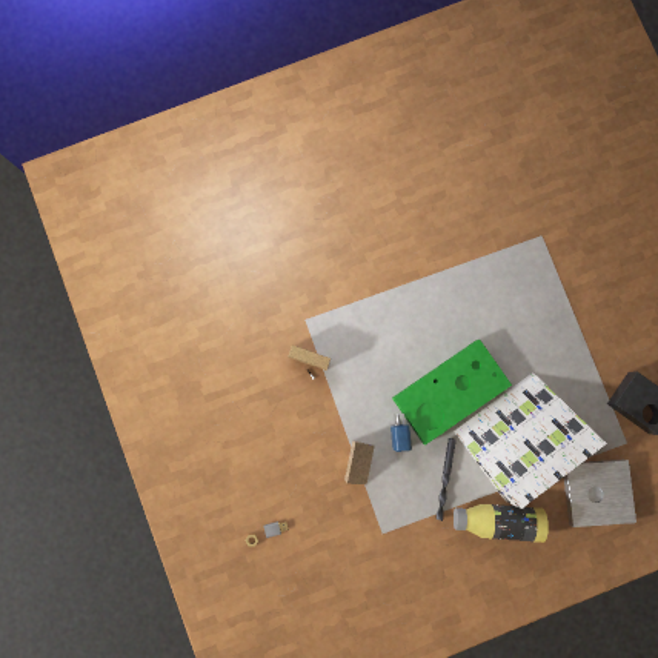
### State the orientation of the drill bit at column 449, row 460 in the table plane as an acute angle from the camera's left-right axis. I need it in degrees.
79°

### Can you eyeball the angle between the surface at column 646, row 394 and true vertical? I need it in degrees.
90°

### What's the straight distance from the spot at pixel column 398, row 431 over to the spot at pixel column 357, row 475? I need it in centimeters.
9 cm

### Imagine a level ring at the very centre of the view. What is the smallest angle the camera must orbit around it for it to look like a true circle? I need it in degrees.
6°

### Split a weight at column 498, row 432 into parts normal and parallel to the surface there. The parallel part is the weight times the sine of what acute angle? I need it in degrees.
32°

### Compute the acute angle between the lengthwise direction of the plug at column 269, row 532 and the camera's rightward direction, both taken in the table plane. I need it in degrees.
15°

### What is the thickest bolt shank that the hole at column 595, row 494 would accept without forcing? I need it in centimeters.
2 cm

